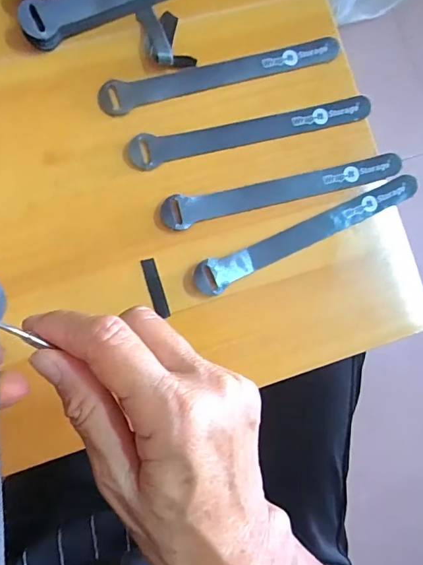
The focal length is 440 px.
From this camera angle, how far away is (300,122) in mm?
360

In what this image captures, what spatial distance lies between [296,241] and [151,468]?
9.23 inches

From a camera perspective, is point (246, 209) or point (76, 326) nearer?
point (76, 326)

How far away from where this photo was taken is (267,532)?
0.19m

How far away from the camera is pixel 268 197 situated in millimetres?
356

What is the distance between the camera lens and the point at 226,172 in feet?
1.16

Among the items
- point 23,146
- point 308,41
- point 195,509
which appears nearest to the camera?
point 195,509

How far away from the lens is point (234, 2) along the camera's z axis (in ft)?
1.20

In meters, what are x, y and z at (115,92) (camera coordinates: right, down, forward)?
(-0.075, -0.147, 0.343)

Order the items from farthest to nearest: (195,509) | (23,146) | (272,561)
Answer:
(23,146)
(272,561)
(195,509)

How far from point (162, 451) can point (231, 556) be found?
0.05 m

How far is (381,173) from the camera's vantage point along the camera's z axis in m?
0.36

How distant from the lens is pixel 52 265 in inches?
12.98

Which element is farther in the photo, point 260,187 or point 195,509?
point 260,187

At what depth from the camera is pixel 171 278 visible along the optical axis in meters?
0.34

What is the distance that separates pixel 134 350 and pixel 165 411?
2.5cm

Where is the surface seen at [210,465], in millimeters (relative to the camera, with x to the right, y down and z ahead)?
(0, 68, 164)

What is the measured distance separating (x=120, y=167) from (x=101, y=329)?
0.680 ft

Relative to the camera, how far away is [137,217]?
1.111ft

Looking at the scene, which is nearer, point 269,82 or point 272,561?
point 272,561

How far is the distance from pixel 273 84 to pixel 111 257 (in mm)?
194

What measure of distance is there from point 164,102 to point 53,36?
0.09 meters

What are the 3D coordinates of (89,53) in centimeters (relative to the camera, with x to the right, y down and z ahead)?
(-9.6, -18.1, 34.9)
